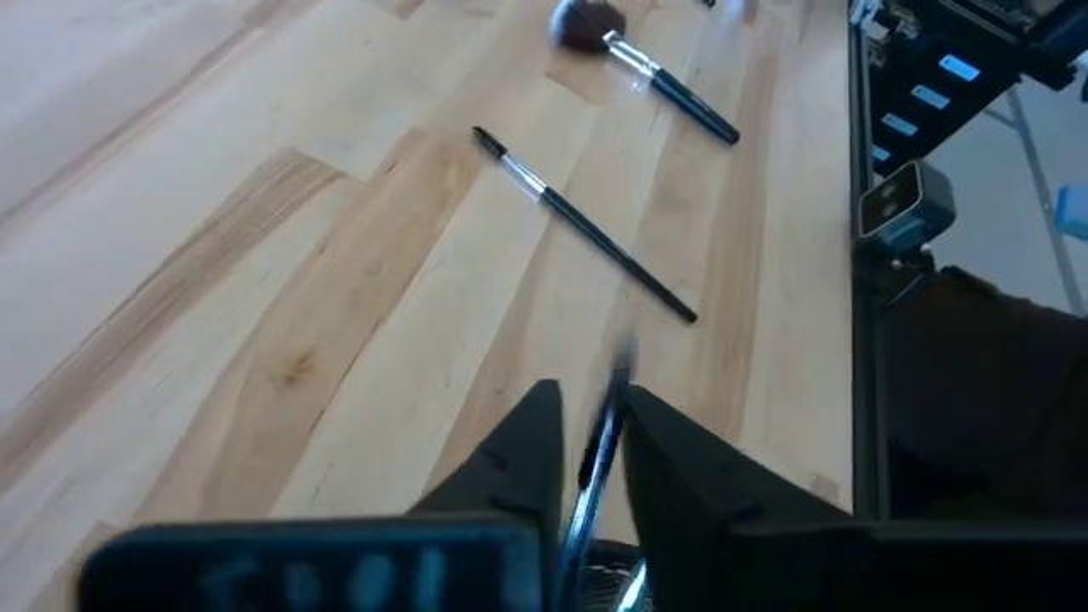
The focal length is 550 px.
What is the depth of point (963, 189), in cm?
208.3
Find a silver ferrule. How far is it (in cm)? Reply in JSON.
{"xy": [621, 50], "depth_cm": 37.6}
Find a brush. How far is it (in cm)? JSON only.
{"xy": [549, 198], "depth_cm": 28.9}
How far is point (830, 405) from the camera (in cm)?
27.8
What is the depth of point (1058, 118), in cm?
270.7
